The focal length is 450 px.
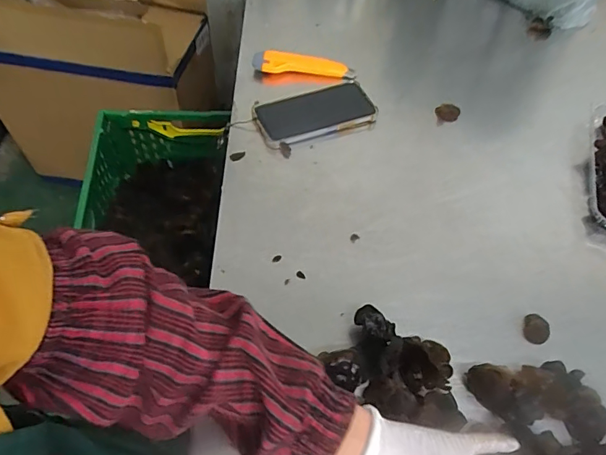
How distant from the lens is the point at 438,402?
0.410 m

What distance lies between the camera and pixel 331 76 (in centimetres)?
67.9

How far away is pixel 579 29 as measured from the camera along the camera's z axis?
2.674ft

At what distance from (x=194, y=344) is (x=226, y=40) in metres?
1.270

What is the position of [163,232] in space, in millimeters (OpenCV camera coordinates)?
(-259, 9, 828)

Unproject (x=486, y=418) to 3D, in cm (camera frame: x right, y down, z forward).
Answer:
(17.5, 18.2, 42.7)

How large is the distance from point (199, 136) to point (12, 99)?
0.797 metres

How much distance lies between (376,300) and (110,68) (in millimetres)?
982

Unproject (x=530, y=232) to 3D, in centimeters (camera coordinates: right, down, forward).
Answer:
(28.0, 0.6, 54.9)

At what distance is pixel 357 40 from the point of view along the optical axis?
37.24 inches

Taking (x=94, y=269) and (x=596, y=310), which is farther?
(x=596, y=310)

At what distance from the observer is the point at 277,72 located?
68.0 centimetres

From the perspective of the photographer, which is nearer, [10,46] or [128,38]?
[128,38]

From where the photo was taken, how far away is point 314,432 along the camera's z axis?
0.318m

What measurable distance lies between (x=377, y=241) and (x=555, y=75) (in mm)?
608

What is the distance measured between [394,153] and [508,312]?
24.9 centimetres

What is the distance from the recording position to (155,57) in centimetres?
106.6

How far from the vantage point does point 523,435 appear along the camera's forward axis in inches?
15.43

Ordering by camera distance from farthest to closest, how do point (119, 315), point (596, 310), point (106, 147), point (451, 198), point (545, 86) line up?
1. point (106, 147)
2. point (545, 86)
3. point (451, 198)
4. point (596, 310)
5. point (119, 315)

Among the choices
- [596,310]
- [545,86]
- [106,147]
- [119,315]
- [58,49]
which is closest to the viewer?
[119,315]

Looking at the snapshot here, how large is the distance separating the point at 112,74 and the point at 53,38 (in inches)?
5.83

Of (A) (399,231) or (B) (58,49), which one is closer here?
(A) (399,231)

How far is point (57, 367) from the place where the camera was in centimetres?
27.4
